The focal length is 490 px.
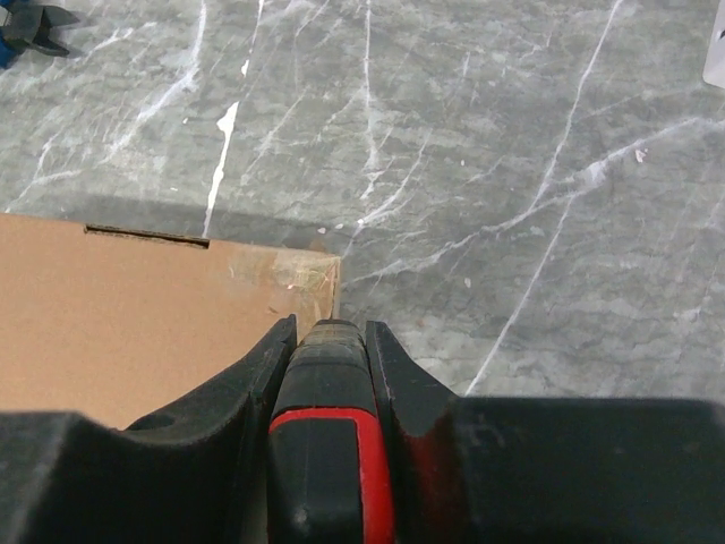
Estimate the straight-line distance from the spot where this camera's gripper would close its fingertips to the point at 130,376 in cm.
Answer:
12.4

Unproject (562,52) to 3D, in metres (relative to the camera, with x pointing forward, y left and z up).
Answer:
(0.323, -0.131, 0.144)

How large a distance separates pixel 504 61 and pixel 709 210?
6.33 inches

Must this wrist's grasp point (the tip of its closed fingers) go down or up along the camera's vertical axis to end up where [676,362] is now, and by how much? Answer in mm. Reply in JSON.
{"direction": "down", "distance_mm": 36}

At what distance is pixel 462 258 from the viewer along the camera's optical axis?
300 mm

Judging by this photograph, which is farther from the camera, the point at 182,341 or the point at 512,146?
the point at 512,146

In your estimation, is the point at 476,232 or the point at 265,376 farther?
the point at 476,232

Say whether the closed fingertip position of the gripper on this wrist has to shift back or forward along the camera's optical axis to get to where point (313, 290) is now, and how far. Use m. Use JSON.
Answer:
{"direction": "forward", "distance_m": 0.080}

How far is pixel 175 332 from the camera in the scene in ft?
0.73

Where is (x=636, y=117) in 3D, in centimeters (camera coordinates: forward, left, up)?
(31.9, -17.7, 10.0)

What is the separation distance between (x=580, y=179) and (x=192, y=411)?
296 millimetres

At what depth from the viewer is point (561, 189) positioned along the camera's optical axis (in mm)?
310

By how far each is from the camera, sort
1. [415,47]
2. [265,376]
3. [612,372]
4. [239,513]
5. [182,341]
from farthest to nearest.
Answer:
[415,47] → [612,372] → [182,341] → [265,376] → [239,513]

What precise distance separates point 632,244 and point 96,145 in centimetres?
33.8

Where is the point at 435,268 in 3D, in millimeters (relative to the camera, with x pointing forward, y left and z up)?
(299, -44, 2)

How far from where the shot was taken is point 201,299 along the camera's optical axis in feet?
0.74

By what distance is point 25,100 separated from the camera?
30.1cm

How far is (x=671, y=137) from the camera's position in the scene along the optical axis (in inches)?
12.52

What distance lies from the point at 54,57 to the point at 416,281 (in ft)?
0.88

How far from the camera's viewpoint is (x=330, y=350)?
112 mm

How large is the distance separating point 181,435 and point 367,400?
0.03m

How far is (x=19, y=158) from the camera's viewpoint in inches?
11.64

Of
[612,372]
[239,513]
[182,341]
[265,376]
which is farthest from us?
[612,372]

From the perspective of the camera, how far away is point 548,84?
12.56 inches

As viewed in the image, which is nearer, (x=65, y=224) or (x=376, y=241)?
(x=65, y=224)

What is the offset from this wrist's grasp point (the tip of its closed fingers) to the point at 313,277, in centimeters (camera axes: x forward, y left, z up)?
(8.1, 1.5, 1.6)

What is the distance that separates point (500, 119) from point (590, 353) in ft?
0.51
